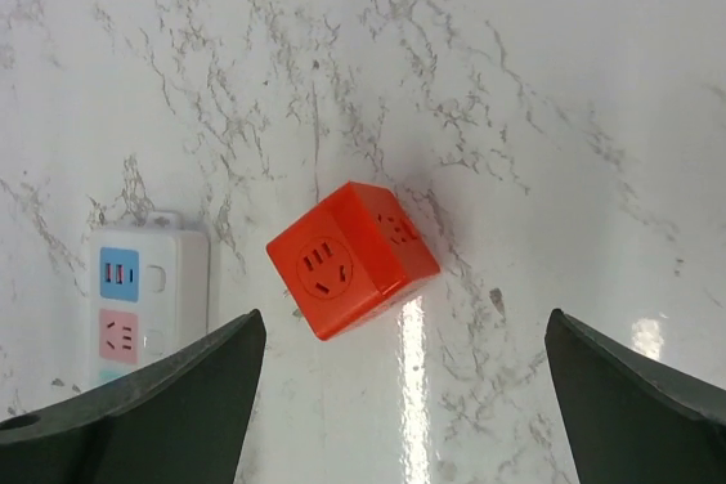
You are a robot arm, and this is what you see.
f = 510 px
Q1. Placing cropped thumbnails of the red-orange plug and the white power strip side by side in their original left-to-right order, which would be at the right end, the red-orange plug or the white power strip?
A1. the red-orange plug

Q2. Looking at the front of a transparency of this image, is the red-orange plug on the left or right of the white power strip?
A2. right

